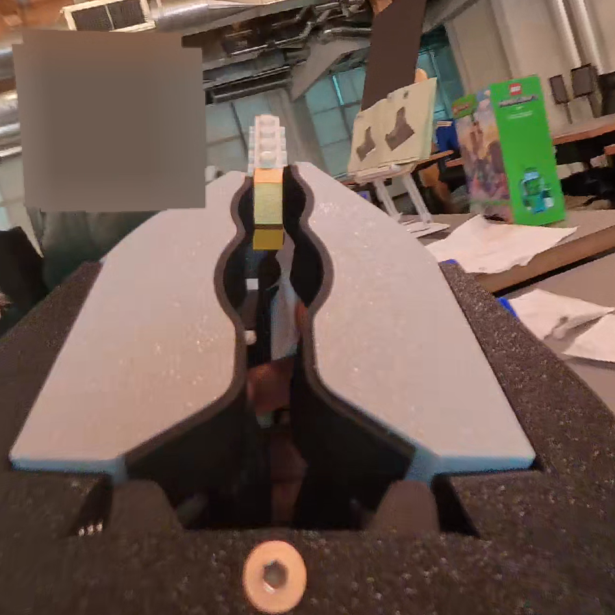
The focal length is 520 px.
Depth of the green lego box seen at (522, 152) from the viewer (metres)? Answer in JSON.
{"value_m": 0.896}

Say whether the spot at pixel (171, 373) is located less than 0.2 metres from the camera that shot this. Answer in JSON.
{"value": true}

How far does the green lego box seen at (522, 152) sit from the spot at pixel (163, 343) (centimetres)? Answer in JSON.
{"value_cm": 94.9}

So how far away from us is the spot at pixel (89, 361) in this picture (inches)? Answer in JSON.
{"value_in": 3.0}

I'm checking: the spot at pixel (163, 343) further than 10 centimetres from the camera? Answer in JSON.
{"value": false}

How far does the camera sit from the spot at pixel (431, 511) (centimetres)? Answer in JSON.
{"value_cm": 6.4}

